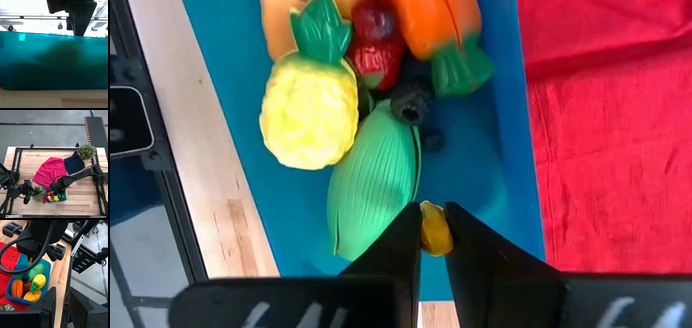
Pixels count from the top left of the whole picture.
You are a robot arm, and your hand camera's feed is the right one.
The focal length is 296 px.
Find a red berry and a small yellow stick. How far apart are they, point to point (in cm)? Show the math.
Red berry: pixel (374, 50), depth ≈ 14.3 cm
Small yellow stick: pixel (434, 226), depth ≈ 8.9 cm
Gap across the image ≈ 7.7 cm
Depth gap = 14.3 - 8.9 = 5.4 cm
Straight-line distance = sqrt(gap across the image^2 + depth gap^2) = sqrt(7.7^2 + 5.4^2) = 9.4 cm
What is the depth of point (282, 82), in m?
0.124
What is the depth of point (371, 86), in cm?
15.2
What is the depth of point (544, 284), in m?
0.041
